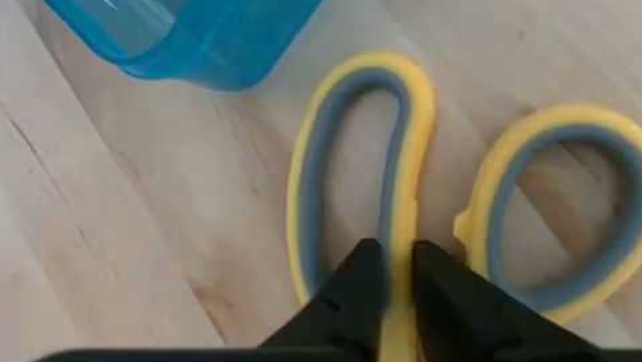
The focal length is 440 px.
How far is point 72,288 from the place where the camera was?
118mm

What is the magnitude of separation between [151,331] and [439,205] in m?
0.077

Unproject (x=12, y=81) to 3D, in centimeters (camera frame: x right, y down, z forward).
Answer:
(-8.0, -2.6, 12.1)

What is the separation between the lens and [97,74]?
11.3 cm

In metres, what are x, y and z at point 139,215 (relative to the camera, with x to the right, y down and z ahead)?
(-0.044, 0.009, 0.110)

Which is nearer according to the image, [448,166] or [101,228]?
[448,166]

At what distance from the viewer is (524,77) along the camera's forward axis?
3.30 inches

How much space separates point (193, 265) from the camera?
0.107 metres

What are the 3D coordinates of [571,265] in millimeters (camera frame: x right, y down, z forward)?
(49, 17, 81)

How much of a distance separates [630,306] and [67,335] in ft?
0.433

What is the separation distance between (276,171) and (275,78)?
0.020 metres

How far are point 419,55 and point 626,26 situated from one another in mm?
40

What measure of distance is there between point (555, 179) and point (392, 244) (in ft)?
0.114

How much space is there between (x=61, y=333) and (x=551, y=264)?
0.121 m

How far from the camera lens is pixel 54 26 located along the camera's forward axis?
0.381 ft

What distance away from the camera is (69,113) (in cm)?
11.6

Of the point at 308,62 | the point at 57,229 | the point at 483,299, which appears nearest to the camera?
the point at 483,299

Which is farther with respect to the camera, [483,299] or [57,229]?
[57,229]

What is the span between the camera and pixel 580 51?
3.17 inches

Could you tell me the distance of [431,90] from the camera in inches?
3.44

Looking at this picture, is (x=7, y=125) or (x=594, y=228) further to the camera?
(x=7, y=125)

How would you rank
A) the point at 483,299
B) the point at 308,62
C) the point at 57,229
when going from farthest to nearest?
the point at 57,229 → the point at 308,62 → the point at 483,299

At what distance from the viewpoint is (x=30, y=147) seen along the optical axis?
0.120 meters
